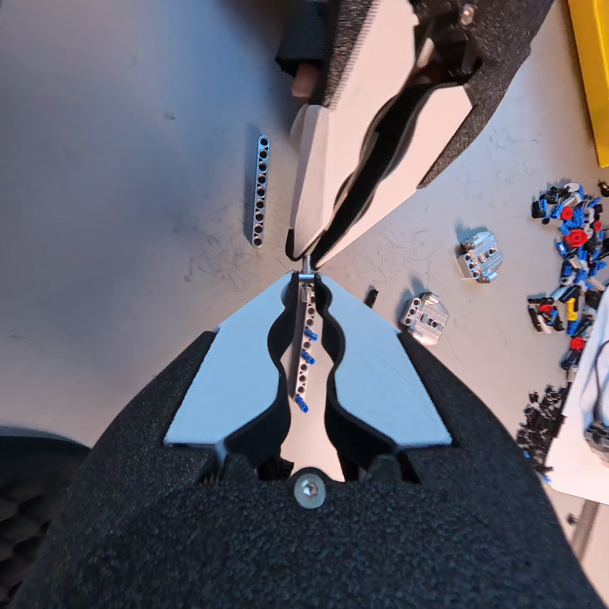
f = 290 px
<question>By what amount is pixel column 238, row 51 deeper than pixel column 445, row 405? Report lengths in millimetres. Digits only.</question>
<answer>117</answer>
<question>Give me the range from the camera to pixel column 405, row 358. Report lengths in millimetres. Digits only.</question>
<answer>86</answer>
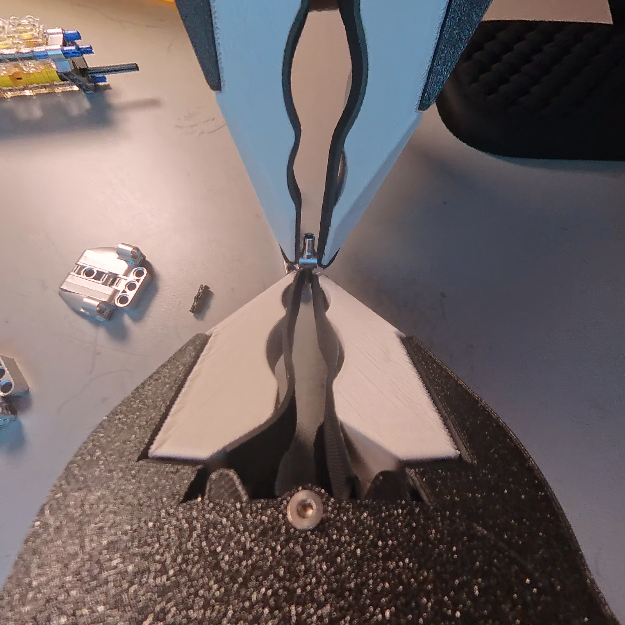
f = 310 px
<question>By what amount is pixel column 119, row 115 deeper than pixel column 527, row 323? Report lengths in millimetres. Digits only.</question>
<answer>44</answer>
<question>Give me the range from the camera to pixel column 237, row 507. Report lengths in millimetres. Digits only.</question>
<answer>52</answer>
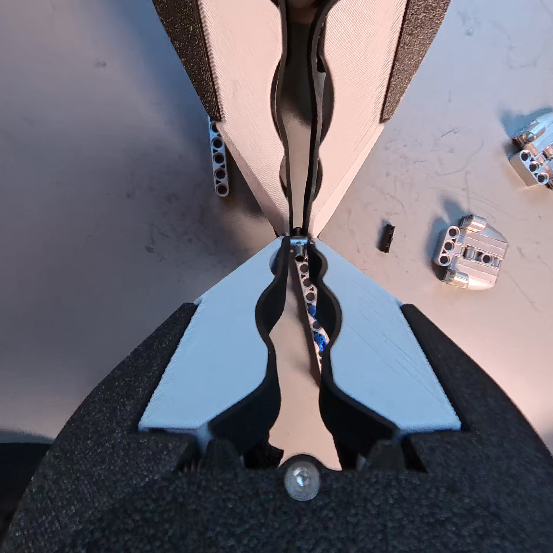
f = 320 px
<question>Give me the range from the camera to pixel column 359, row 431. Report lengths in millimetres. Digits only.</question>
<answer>68</answer>
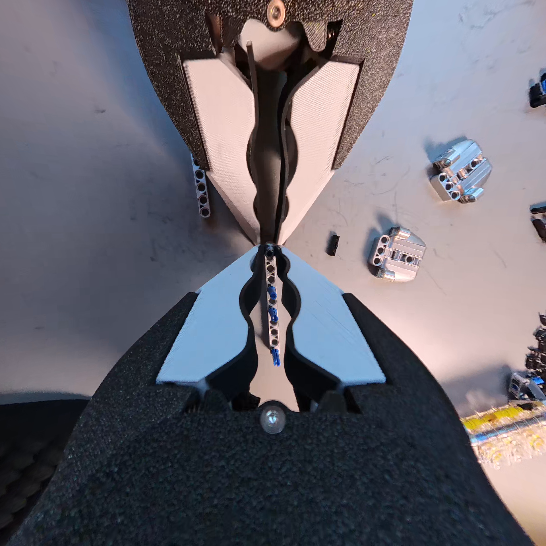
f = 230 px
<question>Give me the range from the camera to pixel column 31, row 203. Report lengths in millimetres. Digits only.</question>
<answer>152</answer>
